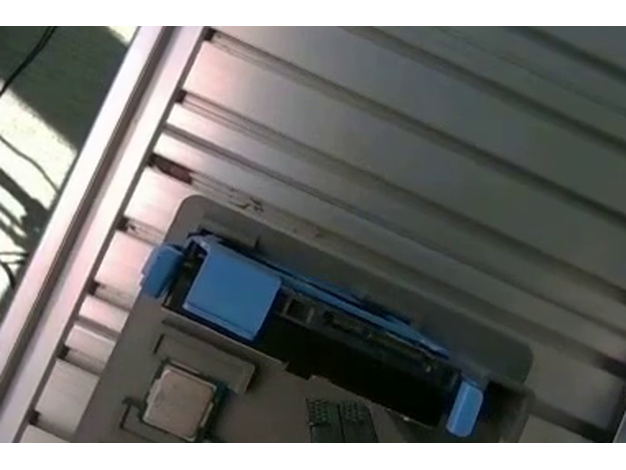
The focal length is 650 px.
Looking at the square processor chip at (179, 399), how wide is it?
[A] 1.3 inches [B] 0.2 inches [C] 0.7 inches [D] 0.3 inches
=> A
